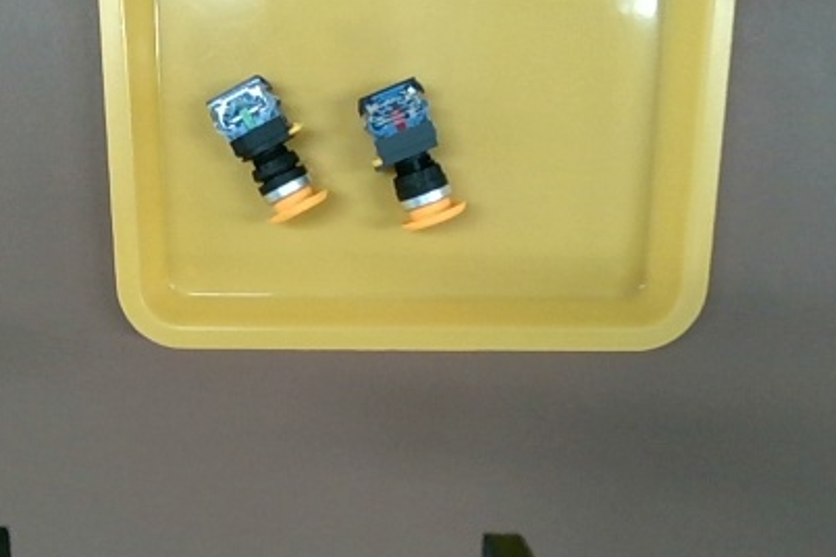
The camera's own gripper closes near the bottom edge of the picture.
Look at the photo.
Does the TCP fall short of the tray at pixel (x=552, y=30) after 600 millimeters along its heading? no
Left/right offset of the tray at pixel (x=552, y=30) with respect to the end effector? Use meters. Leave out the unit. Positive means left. -0.150
